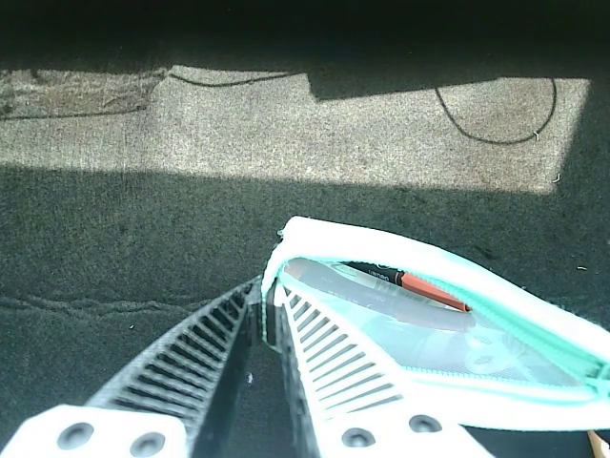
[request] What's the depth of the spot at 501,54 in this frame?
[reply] 0.280 m or so.
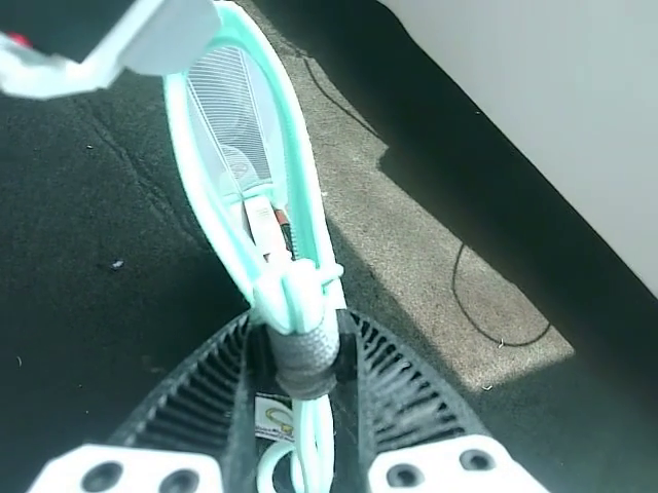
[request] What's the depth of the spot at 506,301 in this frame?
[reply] 0.389 m or so.
